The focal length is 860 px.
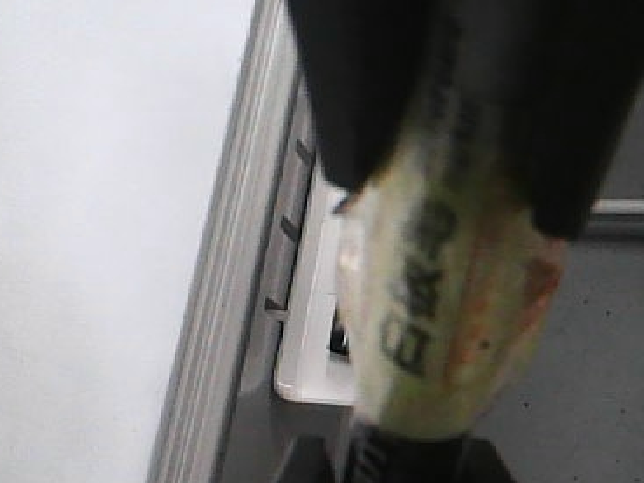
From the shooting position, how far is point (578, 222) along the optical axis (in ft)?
0.255

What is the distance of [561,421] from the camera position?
3.394 ft

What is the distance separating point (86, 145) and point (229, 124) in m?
0.044

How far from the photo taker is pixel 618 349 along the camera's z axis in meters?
1.044

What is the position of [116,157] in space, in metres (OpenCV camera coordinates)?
(-0.058, -0.023, 0.249)

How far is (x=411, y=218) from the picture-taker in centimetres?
8.3

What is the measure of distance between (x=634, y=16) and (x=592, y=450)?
3.379 ft

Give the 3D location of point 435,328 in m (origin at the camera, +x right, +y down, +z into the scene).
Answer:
(0.012, 0.009, 0.088)

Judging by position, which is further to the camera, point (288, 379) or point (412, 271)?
point (288, 379)

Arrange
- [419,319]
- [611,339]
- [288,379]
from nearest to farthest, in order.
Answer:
[419,319] < [288,379] < [611,339]

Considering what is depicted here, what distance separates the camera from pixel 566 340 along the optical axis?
3.517 feet

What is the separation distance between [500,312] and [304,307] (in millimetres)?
319

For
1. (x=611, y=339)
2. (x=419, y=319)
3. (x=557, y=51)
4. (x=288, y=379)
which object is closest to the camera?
(x=557, y=51)

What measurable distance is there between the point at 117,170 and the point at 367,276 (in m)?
0.172

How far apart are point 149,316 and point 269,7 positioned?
0.108 m

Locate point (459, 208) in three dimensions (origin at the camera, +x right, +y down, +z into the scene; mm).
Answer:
(13, -3, 80)

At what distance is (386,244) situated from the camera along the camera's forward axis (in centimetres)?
8.6

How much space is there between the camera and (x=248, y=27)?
0.279 meters

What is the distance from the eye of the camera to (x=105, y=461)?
23.3 cm

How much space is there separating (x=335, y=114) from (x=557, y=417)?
102.8cm

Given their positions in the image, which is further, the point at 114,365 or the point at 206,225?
the point at 206,225

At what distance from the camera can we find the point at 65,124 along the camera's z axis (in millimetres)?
244
